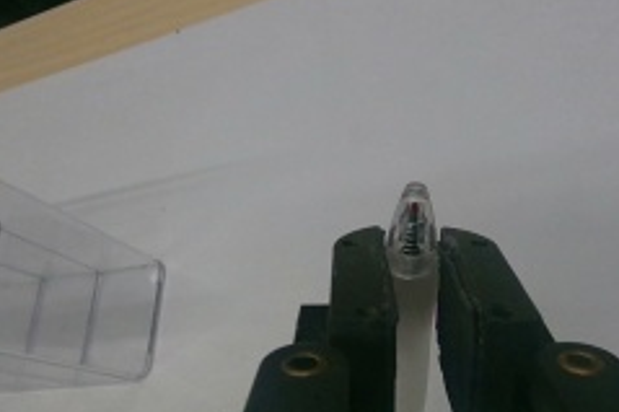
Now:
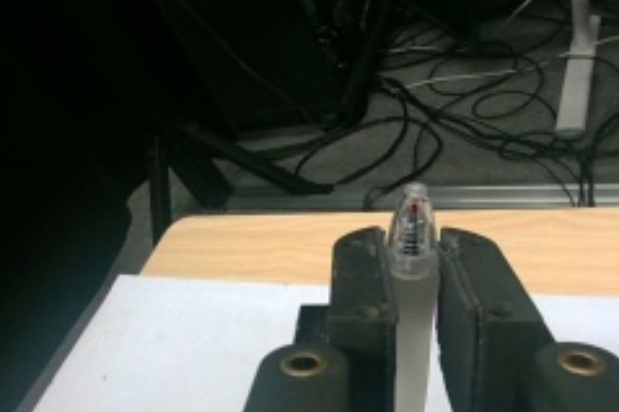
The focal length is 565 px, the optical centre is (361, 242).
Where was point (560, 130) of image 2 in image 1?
out of view
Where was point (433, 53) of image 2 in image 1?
out of view
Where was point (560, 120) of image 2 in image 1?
out of view
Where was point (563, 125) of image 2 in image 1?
out of view
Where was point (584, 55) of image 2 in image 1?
out of view
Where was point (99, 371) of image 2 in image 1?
out of view
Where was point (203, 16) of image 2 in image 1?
out of view
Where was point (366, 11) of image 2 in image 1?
out of view
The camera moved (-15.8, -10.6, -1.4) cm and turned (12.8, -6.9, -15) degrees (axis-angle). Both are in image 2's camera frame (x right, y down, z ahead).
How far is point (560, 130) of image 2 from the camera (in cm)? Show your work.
In image 1: out of view, so can't triangulate
Depth by eye ≈ 135.9 cm
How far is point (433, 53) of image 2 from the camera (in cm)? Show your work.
In image 1: out of view, so can't triangulate
Depth by eye ≈ 180.3 cm
